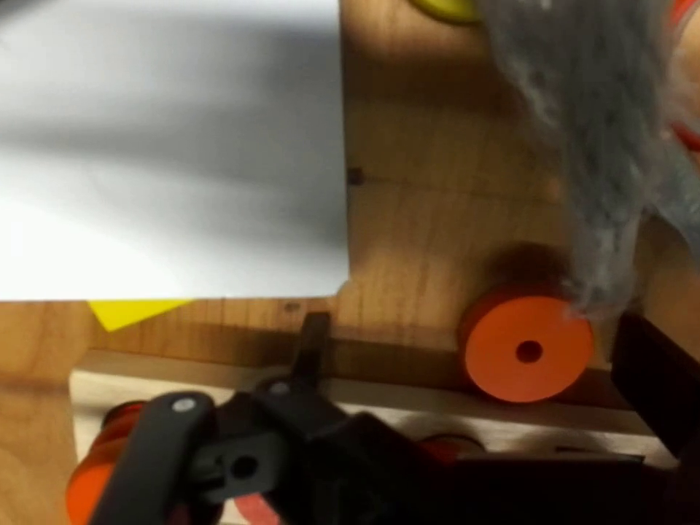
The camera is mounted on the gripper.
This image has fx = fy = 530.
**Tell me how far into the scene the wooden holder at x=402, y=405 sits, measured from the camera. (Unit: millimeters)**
153

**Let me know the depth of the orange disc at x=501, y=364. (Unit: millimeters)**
145

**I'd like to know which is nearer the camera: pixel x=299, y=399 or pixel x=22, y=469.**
pixel x=299, y=399

